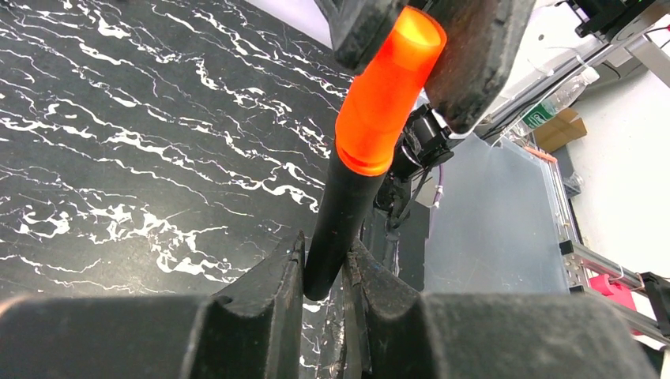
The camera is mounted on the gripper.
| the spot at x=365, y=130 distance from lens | 0.076 metres. |
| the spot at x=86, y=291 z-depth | 0.335 metres. |
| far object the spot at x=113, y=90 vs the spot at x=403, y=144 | The spot at x=403, y=144. |
